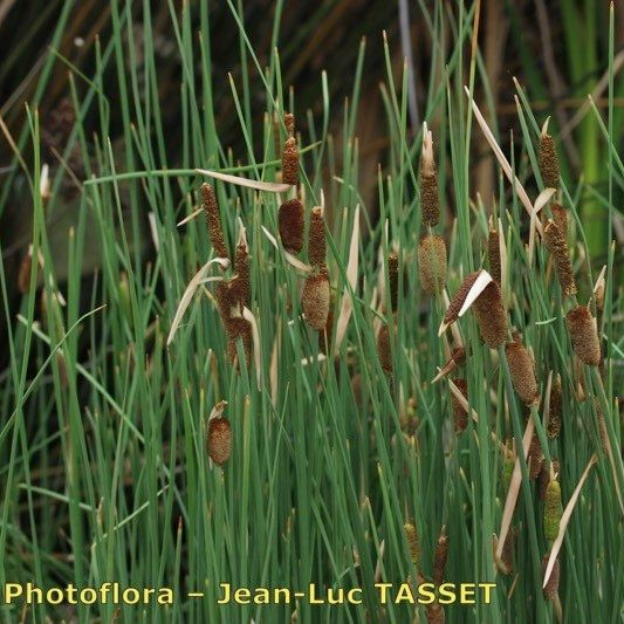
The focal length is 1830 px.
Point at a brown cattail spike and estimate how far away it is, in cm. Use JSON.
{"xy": [429, 183], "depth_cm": 87.1}
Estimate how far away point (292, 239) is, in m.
0.906
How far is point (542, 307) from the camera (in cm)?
92.2
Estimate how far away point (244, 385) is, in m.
0.941
